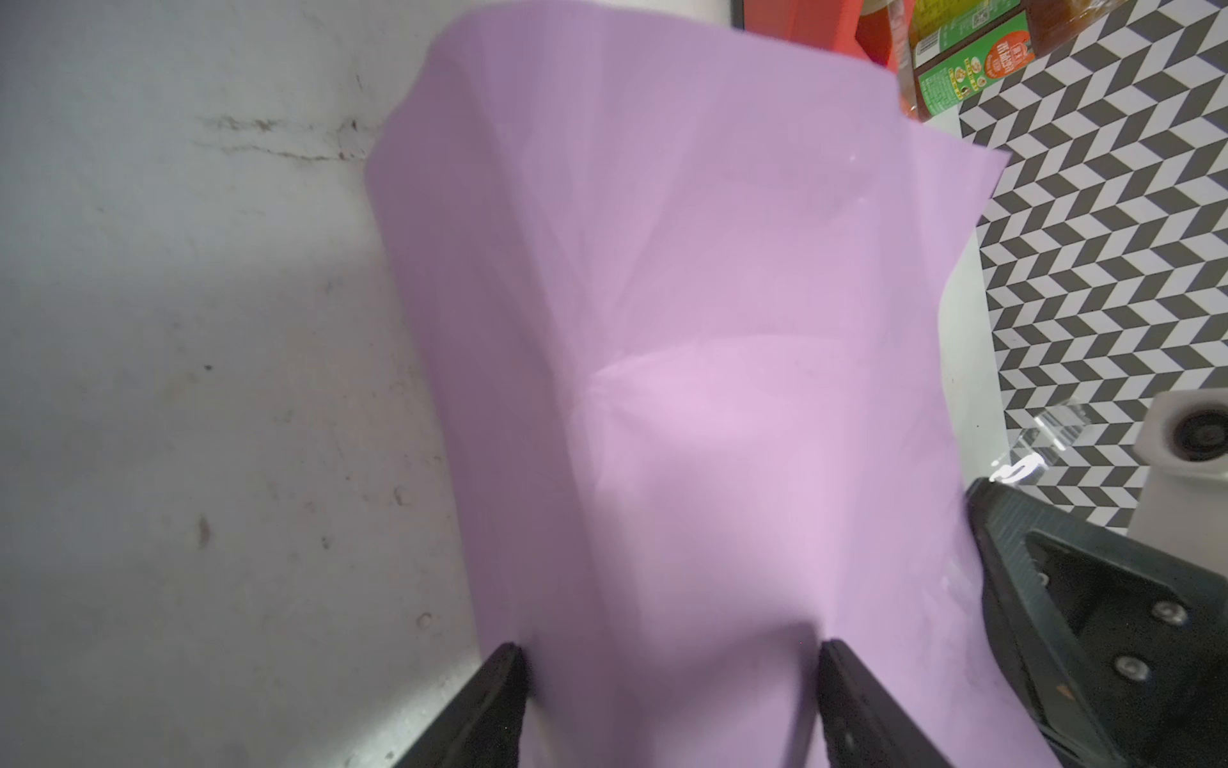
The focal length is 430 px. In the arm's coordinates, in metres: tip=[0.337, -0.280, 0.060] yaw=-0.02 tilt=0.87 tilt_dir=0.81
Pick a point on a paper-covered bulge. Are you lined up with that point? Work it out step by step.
Paper-covered bulge: at (698, 399)
Spot straight below the gripper: (647, 651)
Error right in the picture ≈ -0.016 m (as if seen from straight overhead; perspective puts the point's pixel right of the landing spot)
Error up in the picture ≈ 0.048 m
Picture right, in the arm's axes = (cos(yaw), sin(yaw)) = (cos(-0.02), sin(-0.02)) = (1.000, -0.020)
Picture up, in the arm's axes = (-sin(yaw), cos(yaw)) = (0.020, 1.000)
Move = error right · picture right + error up · picture up = -0.016 · (1.000, -0.020) + 0.048 · (0.020, 1.000) = (-0.015, 0.048) m
Target = tip + move = (0.337, -0.280) + (-0.015, 0.048) = (0.322, -0.232) m
Distance to move = √((-0.015)² + 0.048²) = 0.050 m
Lined up (within 0.02 m)? 0.050 ≥ 0.02, so no
